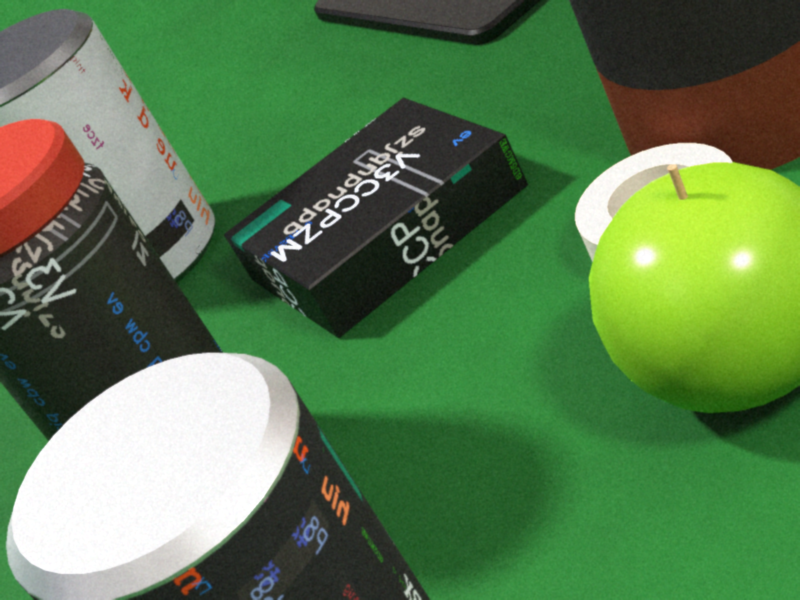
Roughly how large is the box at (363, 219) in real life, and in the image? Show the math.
Physical span: about 10.3 cm
Edge pixels: (272, 293), (480, 125)
Span in pixels = sqrt((480 - 272)^2 + (293 - 125)^2) = 267 px
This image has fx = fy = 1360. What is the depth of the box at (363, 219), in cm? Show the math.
Distance from the camera = focal length * physical span / span in pixels = 1360 * 10.3 / 267 = 52.5 cm
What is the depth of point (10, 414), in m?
0.550
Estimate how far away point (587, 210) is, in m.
0.455
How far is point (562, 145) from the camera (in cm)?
52.9
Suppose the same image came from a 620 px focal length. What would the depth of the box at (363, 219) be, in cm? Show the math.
Distance from the camera = focal length * physical span / span in pixels = 620 * 10.3 / 267 = 23.9 cm
